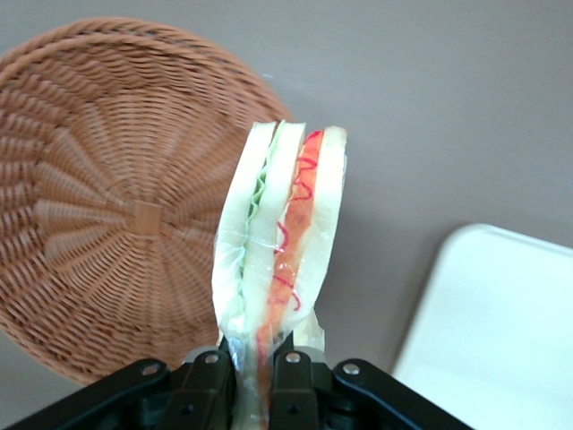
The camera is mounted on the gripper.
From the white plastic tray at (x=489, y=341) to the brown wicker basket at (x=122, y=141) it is 0.372 m.
